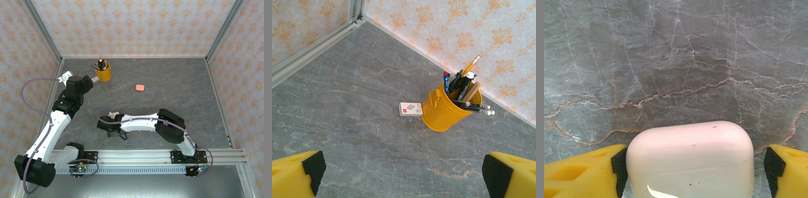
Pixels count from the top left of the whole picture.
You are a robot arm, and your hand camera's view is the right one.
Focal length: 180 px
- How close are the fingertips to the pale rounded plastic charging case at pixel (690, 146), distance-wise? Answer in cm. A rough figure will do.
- 2 cm.
